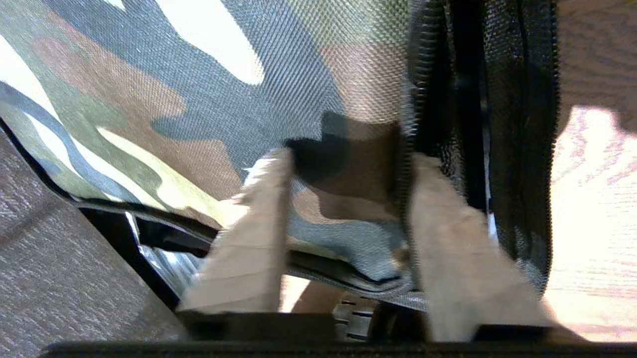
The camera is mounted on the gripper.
[request] Measured from the camera, is the spot at (595,307) farther than the spot at (110,271)?
[reply] no
[request] Can you estimate how far the spot at (86,238) is from the spot at (592,249) (millimeters)?
[reply] roughly 696 millimeters
[request] Of the spot at (611,32) and the spot at (612,227), which sits deeper in the scene?
[reply] the spot at (612,227)
[request] Can you tell if the spot at (602,136) is more than 590 millimeters away from the camera?
[reply] no
[request] Next, the distance between the spot at (612,227) and the spot at (602,136). Report lengths in millimeters.
[reply] roughly 88 millimeters
[request] Measured from the camera, is the spot at (86,238) farther than the spot at (592,249)?
[reply] yes
